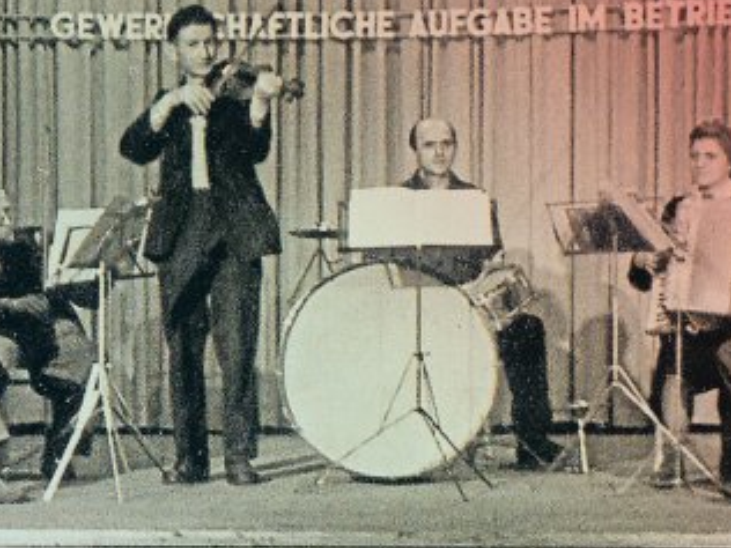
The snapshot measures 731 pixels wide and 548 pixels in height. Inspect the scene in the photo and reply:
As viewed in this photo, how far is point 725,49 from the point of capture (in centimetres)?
791

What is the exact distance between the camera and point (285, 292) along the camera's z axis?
8.10m

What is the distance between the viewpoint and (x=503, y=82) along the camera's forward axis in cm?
803

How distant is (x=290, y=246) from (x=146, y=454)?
1644mm

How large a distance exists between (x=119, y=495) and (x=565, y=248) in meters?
1.93

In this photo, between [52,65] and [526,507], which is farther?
[52,65]

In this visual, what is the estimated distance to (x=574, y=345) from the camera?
7972 mm

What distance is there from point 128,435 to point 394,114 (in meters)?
2.03

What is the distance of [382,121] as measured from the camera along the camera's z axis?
8.09 metres

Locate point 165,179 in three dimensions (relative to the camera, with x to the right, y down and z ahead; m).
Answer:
(-0.74, -0.35, 6.11)

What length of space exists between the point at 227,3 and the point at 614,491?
10.8ft

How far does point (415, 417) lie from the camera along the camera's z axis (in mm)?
6182

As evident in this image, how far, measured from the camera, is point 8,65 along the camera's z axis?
807 centimetres

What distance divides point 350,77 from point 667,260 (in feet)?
8.14

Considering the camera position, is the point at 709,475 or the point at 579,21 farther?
the point at 579,21

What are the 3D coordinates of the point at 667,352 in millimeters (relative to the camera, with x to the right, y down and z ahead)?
(1145, 299, 6352)

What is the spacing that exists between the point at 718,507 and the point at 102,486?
7.31 feet

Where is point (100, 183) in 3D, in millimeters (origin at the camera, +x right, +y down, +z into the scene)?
(-1308, -445, 8114)

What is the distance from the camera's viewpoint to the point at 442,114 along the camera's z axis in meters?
8.06

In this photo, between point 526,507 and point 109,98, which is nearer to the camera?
point 526,507

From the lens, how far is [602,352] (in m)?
7.99
